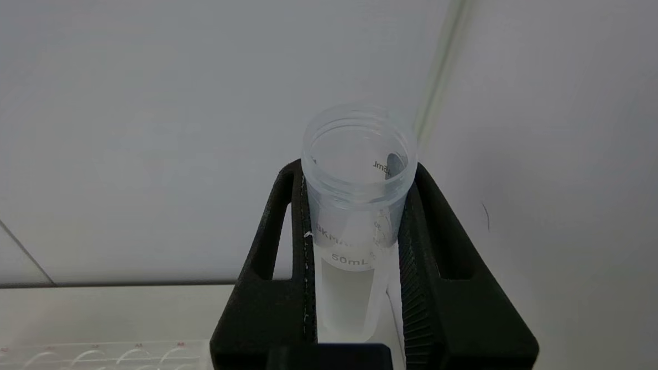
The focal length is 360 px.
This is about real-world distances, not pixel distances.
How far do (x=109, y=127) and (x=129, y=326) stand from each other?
0.759 ft

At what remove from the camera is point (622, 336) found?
14.4 cm

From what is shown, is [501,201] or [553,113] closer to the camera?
[553,113]

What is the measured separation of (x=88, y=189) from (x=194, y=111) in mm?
142

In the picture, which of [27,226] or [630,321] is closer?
[630,321]

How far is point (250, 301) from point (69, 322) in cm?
41.4

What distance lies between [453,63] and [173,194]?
0.904 feet

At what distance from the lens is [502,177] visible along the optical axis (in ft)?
0.716

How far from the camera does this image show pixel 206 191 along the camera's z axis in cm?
34.9

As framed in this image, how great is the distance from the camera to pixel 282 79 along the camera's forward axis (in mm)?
276

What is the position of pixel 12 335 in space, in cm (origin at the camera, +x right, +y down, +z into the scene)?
(-34.1, 16.2, 37.8)

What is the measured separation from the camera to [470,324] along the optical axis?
0.290ft

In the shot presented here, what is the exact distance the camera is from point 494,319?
3.54 inches

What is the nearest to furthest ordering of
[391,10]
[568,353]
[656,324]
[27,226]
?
[656,324], [568,353], [391,10], [27,226]

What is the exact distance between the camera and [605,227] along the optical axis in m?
0.150

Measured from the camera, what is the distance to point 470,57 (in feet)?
0.815

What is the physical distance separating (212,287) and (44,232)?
187mm

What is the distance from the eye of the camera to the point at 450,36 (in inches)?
10.45

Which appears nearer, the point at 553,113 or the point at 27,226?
the point at 553,113

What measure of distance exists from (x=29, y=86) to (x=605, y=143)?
1.174 feet

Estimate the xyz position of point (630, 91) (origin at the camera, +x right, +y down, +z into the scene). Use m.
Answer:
(0.117, -0.036, 0.141)

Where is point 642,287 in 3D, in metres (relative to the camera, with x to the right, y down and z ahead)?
(0.117, 0.039, 0.136)

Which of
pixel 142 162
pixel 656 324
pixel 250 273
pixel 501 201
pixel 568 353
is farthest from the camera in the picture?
pixel 142 162
